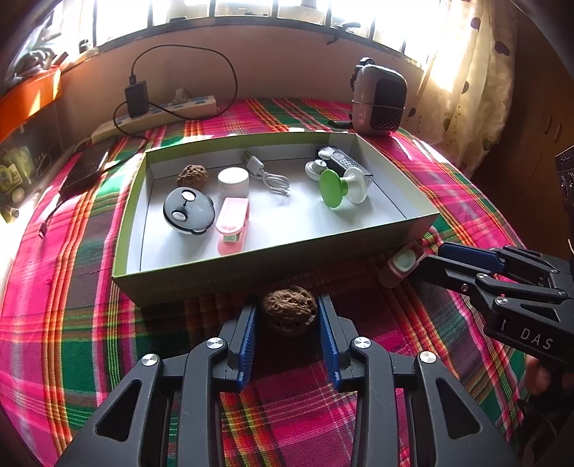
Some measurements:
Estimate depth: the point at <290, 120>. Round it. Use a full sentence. From the lens, the point at <290, 120> is about 34cm away.
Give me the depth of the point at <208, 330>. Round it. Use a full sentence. From where the picture was taken, the point at <208, 330> is about 12cm away.
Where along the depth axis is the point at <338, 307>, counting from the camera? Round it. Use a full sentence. From the lens, the point at <338, 307> is about 13cm away.
